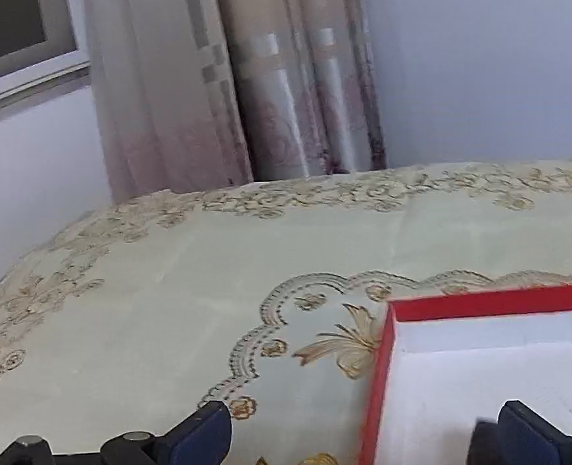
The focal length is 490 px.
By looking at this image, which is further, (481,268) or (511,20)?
(511,20)

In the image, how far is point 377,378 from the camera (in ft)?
0.69

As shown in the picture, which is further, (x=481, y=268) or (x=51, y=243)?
(x=51, y=243)

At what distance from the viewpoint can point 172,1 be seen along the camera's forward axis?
757mm

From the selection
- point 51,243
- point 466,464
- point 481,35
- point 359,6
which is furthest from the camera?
point 359,6

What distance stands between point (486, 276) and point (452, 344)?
8.8 cm

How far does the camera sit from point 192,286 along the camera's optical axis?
40.3 centimetres

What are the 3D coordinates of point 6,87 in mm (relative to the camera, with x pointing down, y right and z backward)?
(-271, -511, -759)

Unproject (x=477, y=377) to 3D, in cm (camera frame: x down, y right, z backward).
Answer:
(7.4, 9.7, -23.0)

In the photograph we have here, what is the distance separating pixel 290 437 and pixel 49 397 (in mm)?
188

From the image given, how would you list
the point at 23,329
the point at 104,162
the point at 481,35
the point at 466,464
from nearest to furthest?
the point at 466,464, the point at 23,329, the point at 104,162, the point at 481,35

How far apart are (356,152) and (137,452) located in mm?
1068

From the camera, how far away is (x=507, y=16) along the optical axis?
0.98 metres

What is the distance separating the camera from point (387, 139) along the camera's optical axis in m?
1.30

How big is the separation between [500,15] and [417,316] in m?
1.01

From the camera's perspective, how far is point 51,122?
0.85 metres

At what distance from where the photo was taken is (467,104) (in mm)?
1125

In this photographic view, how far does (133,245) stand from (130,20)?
1.467 ft

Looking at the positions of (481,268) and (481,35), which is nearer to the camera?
(481,268)

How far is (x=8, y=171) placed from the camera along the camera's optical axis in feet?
2.62

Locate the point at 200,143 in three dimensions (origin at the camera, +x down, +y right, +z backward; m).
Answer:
(-0.153, -0.148, -0.829)

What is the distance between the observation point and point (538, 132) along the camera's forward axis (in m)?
1.04

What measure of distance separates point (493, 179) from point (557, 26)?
2.385 ft
